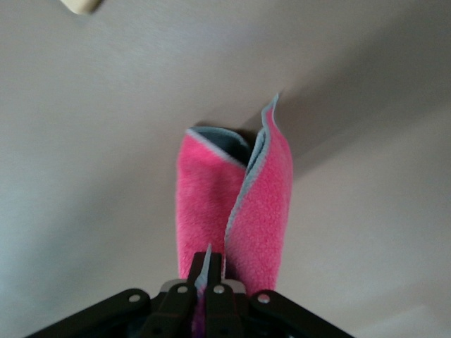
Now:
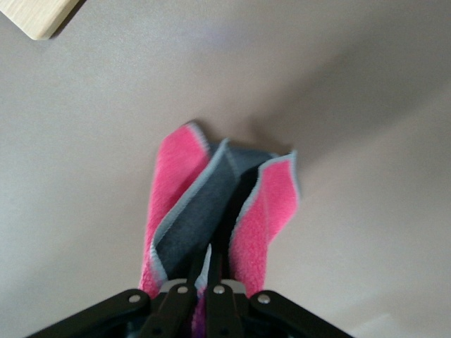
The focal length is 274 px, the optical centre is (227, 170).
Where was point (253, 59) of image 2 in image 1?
[289, 28]
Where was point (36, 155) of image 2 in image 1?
[73, 131]
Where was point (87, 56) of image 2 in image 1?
[124, 30]
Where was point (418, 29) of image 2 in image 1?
out of view
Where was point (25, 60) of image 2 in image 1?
[66, 36]
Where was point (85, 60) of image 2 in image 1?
[122, 34]
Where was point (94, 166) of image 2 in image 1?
[127, 142]
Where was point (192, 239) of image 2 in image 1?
moved
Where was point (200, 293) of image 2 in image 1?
on the gripper
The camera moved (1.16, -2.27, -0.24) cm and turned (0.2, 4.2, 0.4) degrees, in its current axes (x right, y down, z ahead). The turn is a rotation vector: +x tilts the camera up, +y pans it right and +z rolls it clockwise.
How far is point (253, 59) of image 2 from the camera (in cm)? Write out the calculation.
Match in image 1: (289, 28)
Lens distortion: small
Without the rotation = (289, 28) rotated by (-0.2, -4.2, -0.4) degrees = (267, 31)
Disparity in y = 31 − 59 = -28 px
Pixels from centre = 31 − 170 = -139 px
Depth = (focal length × move down − pixels from centre × move ahead) ÷ disparity = (274 × (-2.27) − (-139) × (-0.24)) ÷ (-28) = (-621.98 − 33.36) ÷ (-28) = -655.34 ÷ (-28) = 23.4 cm
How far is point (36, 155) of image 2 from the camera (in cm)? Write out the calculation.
Match in image 1: (73, 131)
Lens distortion: small
Without the rotation = (73, 131) rotated by (-0.2, -4.2, -0.4) degrees = (45, 131)
Disparity in y = 131 − 155 = -24 px
Pixels from centre = 131 − 170 = -39 px
Depth = (focal length × move down − pixels from centre × move ahead) ÷ disparity = (274 × (-2.27) − (-39) × (-0.24)) ÷ (-24) = (-621.98 − 9.36) ÷ (-24) = -631.34 ÷ (-24) = 26.3 cm
